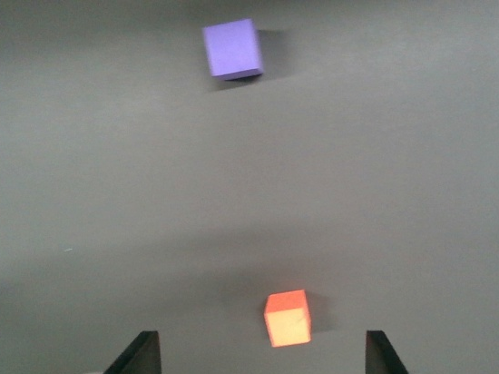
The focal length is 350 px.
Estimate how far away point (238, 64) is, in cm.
45.2
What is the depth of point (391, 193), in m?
0.541
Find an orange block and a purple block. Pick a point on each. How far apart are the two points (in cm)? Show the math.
Orange block: at (288, 318), depth ≈ 54.7 cm
Purple block: at (233, 49), depth ≈ 44.6 cm
Difference in the image plane ≈ 37.8 cm
Depth difference = 54.7 - 44.6 = 10.1 cm
Distance = sqrt(difference in the image plane^2 + depth difference^2) = sqrt(37.8^2 + 10.1^2) = 39.1 cm
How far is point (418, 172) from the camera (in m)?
0.529
